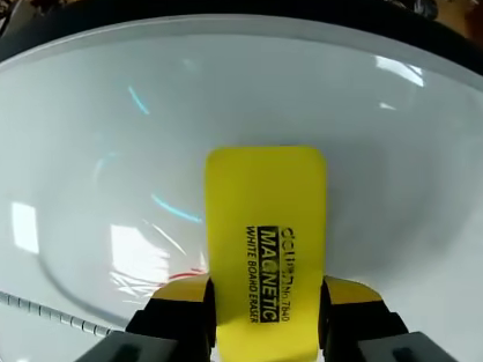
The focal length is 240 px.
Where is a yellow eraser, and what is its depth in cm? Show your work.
Position in the image: (265, 191)
Endpoints: (209, 256), (324, 256)
Size in pixels = 324 − 209 = 115 px
True size ≈ 4.4 cm
Depth = focal length × true size ÷ size in pixels = 240 × 4.4 ÷ 115 = 9.2 cm
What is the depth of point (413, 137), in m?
0.127
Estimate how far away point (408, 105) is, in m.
0.128
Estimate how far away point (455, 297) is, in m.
0.126
